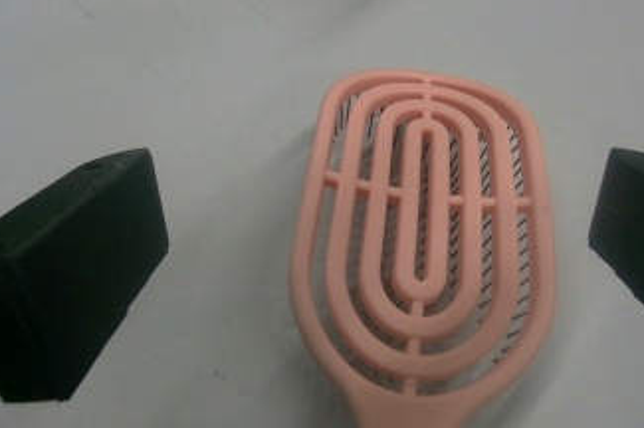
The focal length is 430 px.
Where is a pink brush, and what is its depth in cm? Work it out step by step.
Position in the image: (423, 276)
Opposite edges: (294, 249), (551, 249)
Size in pixels = 551 − 294 = 257 px
Actual size ≈ 7.4 cm
Depth = focal length × actual size ÷ size in pixels = 430 × 7.4 ÷ 257 = 12.4 cm
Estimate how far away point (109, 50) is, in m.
0.202
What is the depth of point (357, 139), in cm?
13.9
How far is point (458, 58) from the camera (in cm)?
21.2
